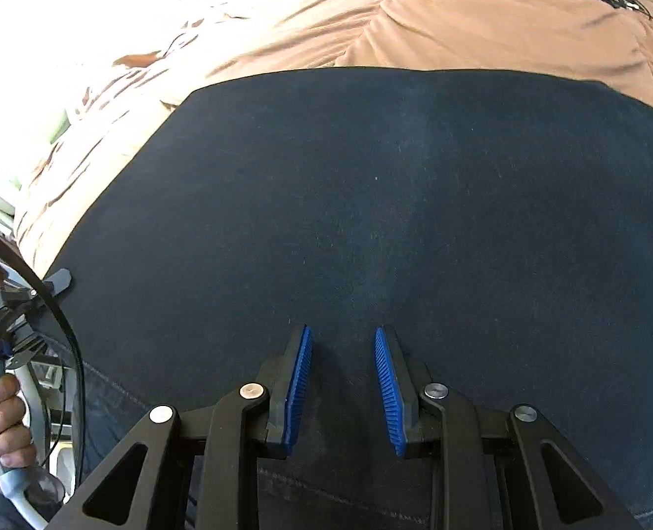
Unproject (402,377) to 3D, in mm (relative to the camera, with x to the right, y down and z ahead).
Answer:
(21, 32, 82)

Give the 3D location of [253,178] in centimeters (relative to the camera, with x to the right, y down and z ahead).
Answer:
(-4.0, -4.8, 16.5)

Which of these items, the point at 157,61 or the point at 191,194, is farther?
the point at 157,61

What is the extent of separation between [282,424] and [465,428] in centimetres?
4.3

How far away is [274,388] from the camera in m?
0.077

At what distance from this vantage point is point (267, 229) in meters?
0.146

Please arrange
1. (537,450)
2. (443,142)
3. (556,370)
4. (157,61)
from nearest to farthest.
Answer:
(537,450)
(556,370)
(443,142)
(157,61)

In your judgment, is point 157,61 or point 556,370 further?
point 157,61

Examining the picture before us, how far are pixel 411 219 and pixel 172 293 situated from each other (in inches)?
4.68

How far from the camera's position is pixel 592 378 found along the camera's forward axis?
0.084 m

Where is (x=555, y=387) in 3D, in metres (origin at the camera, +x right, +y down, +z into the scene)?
(0.086, 0.048, 0.089)

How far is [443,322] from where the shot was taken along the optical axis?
110mm

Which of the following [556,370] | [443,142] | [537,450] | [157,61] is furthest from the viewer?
[157,61]

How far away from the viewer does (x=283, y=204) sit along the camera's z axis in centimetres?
15.2

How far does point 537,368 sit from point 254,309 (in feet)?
0.381

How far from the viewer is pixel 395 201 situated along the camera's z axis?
0.445ft

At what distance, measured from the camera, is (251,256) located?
141 mm

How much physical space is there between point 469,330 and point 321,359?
56 mm

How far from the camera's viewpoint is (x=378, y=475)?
0.092 m

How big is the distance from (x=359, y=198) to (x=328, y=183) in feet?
0.063

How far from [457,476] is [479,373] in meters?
0.062

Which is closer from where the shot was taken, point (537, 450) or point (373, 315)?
point (537, 450)

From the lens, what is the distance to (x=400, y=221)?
13.1 centimetres
